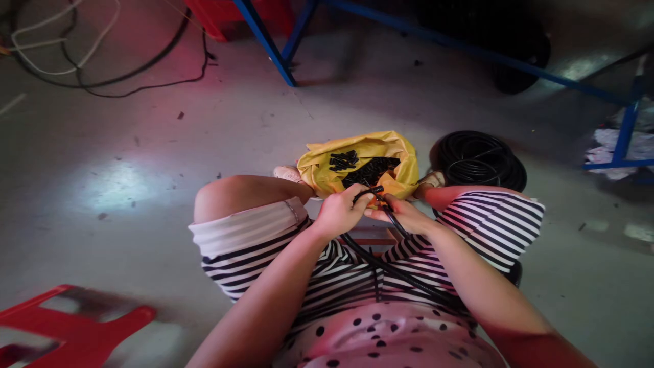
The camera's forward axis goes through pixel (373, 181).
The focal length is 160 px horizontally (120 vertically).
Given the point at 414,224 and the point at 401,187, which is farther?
the point at 401,187

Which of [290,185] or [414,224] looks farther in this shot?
[290,185]

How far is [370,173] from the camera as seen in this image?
28.09 inches

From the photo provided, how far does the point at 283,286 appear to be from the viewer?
0.22 meters

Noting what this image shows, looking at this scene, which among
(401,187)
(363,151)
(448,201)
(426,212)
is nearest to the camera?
(448,201)

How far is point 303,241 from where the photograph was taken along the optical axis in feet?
0.80

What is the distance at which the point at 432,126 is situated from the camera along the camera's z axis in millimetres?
831

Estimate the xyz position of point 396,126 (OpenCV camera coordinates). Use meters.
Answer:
(0.117, -0.372, 0.817)

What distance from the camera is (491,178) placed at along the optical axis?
2.143ft

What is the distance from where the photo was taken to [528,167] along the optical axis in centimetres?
90.6

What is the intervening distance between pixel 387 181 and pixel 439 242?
0.34 metres

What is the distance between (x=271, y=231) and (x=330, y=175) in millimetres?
409

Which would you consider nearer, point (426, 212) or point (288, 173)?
point (288, 173)

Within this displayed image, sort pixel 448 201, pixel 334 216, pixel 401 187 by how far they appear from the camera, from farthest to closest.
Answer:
pixel 401 187 > pixel 448 201 > pixel 334 216

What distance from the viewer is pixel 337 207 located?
26.1 cm

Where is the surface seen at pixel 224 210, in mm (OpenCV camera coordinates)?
(-208, 52, 225)

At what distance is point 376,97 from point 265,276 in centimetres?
93.6

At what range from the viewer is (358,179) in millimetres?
705

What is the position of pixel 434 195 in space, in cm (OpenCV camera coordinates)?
(19.2, 5.4, 50.7)

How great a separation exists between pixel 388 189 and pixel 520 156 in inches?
34.01

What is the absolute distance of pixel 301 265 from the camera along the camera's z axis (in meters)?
0.23

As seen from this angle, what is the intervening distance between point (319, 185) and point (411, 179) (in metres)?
0.35

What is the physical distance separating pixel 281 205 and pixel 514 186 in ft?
3.02
